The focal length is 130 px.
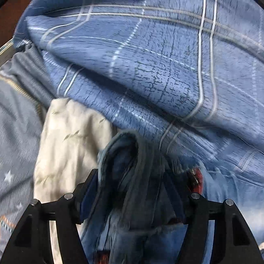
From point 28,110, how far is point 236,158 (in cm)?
32.9

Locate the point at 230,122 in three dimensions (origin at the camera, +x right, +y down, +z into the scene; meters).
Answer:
(0.106, -0.012, 0.103)

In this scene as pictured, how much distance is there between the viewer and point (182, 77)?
106 mm

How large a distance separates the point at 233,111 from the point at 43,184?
0.683 feet

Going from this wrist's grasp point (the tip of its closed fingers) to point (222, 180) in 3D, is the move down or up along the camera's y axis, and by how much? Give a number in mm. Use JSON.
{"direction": "down", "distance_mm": 36}

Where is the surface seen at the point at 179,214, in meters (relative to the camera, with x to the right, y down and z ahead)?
(0.031, 0.052, 0.062)

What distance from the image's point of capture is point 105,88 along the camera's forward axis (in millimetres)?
137

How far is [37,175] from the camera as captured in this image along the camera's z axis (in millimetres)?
90

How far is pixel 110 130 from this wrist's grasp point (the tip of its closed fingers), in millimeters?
52

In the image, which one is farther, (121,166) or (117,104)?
(117,104)

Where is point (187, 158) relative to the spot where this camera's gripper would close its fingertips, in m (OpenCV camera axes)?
(0.083, -0.004, 0.041)

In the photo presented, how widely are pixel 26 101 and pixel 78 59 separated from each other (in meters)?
0.106

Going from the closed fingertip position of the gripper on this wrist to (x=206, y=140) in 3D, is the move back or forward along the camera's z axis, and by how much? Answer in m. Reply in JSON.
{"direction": "forward", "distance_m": 0.024}

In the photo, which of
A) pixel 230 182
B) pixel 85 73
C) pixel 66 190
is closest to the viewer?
pixel 66 190

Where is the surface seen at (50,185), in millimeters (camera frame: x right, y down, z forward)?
(-76, 48, 90)

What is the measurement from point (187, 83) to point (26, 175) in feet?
0.717

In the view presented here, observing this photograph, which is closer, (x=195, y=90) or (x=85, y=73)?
(x=195, y=90)

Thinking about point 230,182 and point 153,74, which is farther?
point 230,182

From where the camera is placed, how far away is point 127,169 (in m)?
0.116

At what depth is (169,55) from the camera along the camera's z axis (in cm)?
10.8

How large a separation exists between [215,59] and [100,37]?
0.440ft

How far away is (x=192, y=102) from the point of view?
10.4cm

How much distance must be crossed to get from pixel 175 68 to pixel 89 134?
0.109m

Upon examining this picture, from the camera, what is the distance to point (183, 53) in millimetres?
108

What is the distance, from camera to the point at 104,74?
0.118m

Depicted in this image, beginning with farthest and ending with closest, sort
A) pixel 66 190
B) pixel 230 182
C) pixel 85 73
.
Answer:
pixel 230 182
pixel 85 73
pixel 66 190

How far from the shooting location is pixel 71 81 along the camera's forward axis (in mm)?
135
